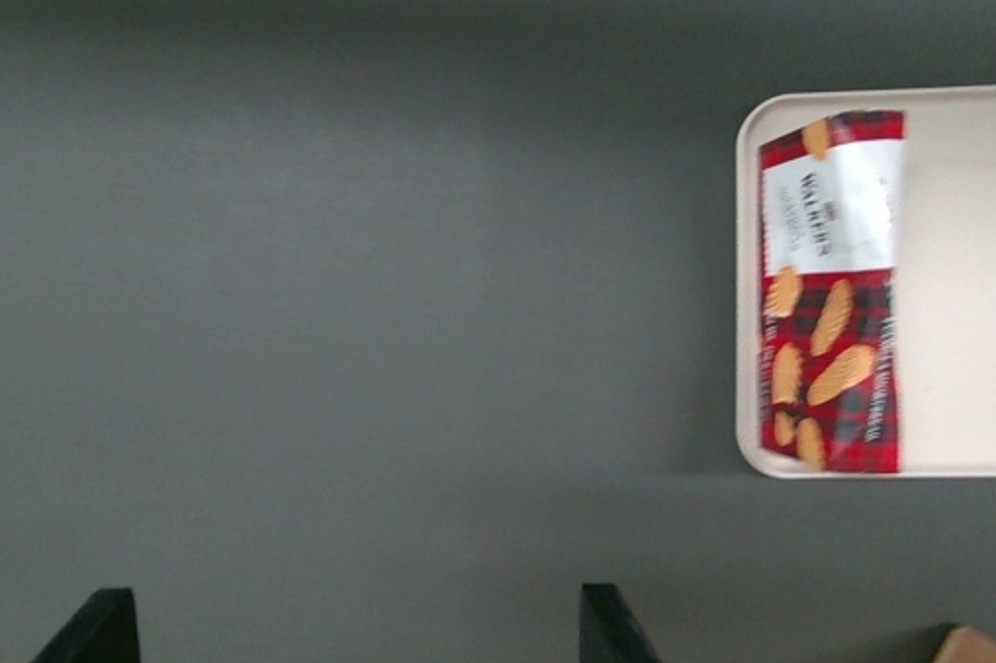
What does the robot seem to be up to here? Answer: It may be picking up or putting down items on the table, though its gripper is open and empty right now.
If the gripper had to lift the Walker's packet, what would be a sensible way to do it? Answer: Grip it gently across its narrow side, since squeezing hard could crush the biscuits inside.
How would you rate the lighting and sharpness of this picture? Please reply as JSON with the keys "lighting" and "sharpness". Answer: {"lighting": "dim and somewhat uneven", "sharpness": "slightly soft, with small print hard to read"}
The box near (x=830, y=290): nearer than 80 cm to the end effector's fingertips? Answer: yes
